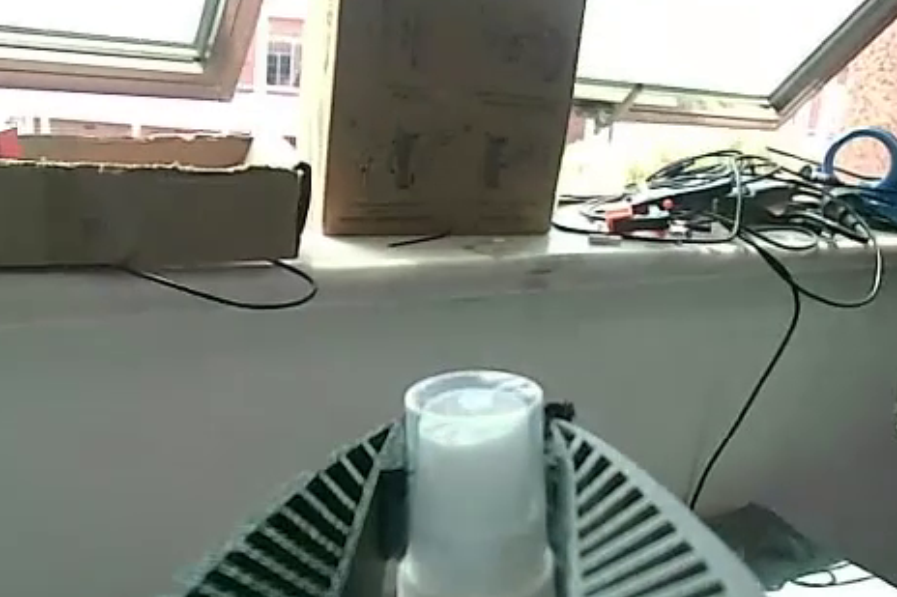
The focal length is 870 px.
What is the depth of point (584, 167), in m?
1.17
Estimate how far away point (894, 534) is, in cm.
96.0
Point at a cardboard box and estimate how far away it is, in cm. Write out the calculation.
Location: (439, 58)
Endpoints: (303, 80), (567, 119)
Size in pixels = sqrt((567 - 303)^2 + (119 - 80)^2) = 267 px
Real size ≈ 18.4 cm
Depth = focal length * real size / size in pixels = 870 * 18.4 / 267 = 60.0 cm
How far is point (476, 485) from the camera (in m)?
0.13
